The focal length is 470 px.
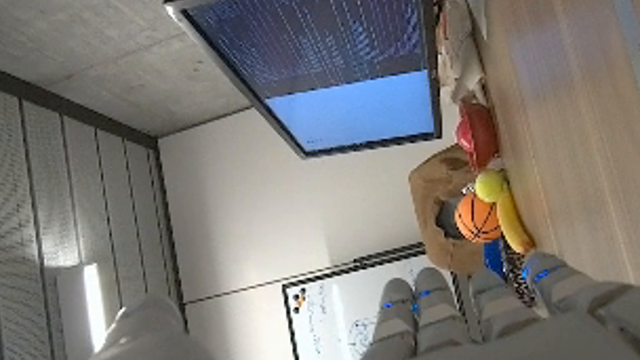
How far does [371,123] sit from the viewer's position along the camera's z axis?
1078 mm

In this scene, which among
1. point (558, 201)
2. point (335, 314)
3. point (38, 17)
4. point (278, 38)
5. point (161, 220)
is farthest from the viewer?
point (161, 220)

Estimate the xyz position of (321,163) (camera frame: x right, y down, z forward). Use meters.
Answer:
(0.011, -0.070, 2.359)

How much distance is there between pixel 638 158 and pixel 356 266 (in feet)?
5.92

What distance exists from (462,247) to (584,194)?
4.794 feet

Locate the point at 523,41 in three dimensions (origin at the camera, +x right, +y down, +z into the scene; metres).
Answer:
(0.208, -0.128, 0.482)

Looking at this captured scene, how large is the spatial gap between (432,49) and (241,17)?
32.1 centimetres

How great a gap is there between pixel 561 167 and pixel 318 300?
1.71m

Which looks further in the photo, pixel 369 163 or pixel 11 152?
pixel 369 163

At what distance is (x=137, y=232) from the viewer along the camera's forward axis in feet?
7.57

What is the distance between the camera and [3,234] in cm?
163.9

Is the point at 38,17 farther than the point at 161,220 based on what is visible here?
No

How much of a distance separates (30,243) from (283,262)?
107.3 centimetres

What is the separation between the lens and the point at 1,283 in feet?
5.16

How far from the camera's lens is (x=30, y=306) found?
164.3 centimetres

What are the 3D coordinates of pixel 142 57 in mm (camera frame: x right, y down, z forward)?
(-711, -443, 1959)

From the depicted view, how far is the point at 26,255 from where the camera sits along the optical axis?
169.6cm

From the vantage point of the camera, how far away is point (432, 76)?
895mm

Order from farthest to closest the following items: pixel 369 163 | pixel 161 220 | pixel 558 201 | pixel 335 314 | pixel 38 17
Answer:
pixel 161 220 → pixel 369 163 → pixel 335 314 → pixel 38 17 → pixel 558 201

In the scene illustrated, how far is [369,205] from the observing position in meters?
2.25

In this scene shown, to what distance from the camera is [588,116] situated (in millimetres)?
343

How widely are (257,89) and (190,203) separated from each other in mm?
1731
